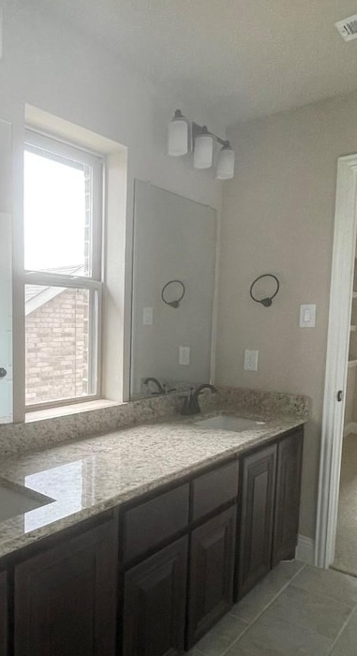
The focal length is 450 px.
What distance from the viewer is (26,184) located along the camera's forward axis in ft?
6.03

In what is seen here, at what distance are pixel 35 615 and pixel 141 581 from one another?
43cm

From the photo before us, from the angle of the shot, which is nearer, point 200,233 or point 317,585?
point 317,585

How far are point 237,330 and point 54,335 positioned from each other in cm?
120

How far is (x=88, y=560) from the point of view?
1.19 metres

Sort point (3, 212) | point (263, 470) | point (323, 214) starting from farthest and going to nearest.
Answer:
point (323, 214), point (263, 470), point (3, 212)

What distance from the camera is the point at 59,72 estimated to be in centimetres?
178

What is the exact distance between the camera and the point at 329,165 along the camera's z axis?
2489 millimetres

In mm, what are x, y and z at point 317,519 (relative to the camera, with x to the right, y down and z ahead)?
(744, 1053, 2481)

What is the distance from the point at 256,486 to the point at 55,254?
1385 millimetres

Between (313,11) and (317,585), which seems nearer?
(313,11)

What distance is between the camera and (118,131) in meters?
2.08

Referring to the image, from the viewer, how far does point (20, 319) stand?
1681mm

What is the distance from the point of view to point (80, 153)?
209 cm

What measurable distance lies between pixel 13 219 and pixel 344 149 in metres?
1.74

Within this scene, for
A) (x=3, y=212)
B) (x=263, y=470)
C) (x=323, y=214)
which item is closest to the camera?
(x=3, y=212)

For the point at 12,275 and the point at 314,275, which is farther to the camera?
the point at 314,275

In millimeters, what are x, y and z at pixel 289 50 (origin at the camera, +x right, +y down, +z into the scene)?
(456, -1176, 2032)

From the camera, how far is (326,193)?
8.18ft

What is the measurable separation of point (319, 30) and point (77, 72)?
0.98 meters

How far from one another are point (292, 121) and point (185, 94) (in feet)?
2.06

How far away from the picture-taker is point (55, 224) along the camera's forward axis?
1.98 meters

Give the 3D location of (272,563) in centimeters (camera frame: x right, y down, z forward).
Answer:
(46, 120, 226)
